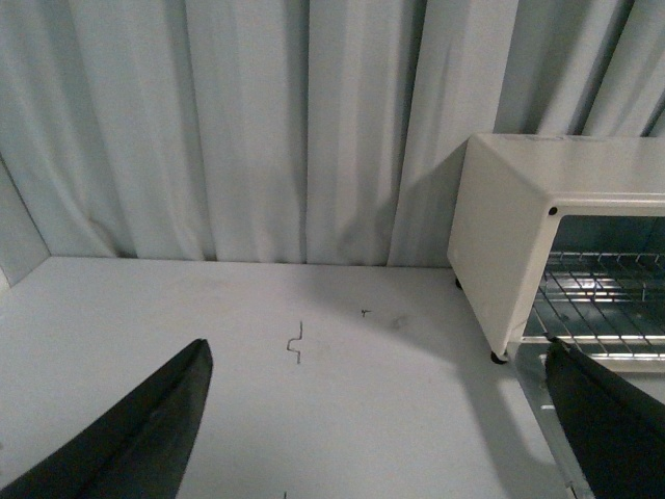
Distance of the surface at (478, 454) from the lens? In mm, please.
355 millimeters
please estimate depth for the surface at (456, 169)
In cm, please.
50.6 centimeters
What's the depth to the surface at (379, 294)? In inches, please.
21.8 inches
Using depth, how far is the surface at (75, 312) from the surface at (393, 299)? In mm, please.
396 millimeters
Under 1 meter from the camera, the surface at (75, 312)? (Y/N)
Y
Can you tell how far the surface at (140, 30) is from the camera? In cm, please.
42.4 centimeters
